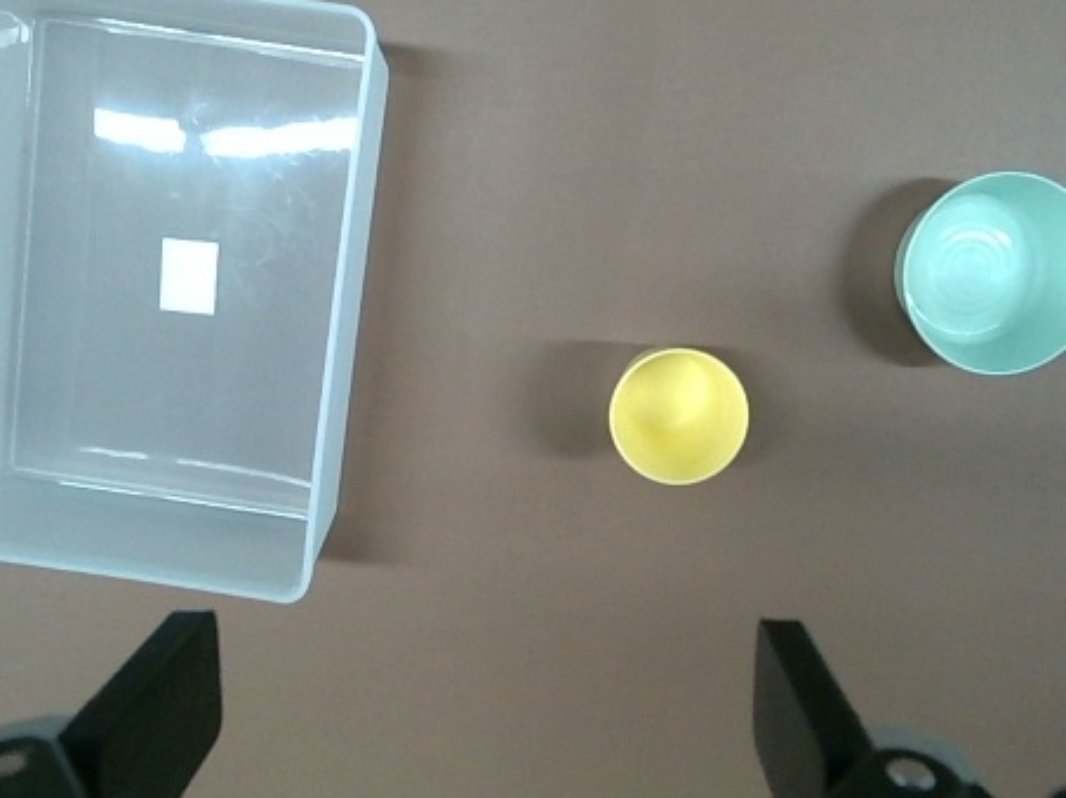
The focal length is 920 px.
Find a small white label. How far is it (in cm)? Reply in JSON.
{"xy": [191, 262], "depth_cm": 57.6}
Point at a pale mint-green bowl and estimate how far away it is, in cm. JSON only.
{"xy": [1001, 262], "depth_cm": 57.6}
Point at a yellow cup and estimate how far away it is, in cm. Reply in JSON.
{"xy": [676, 415], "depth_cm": 58.5}
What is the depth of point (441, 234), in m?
0.57
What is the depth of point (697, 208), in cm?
57.3
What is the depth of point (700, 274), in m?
0.58
